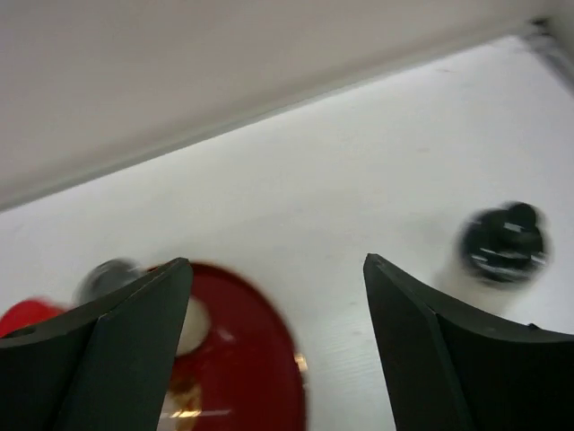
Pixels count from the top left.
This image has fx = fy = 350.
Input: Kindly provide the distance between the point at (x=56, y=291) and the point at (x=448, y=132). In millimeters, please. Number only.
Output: 555
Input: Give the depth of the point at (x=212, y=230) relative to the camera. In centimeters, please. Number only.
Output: 45.5
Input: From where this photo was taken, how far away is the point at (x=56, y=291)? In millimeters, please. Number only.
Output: 470
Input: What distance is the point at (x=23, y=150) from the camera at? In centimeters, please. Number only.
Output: 53.0
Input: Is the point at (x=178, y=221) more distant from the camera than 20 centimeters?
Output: Yep.
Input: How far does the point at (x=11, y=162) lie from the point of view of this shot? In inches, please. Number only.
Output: 21.6
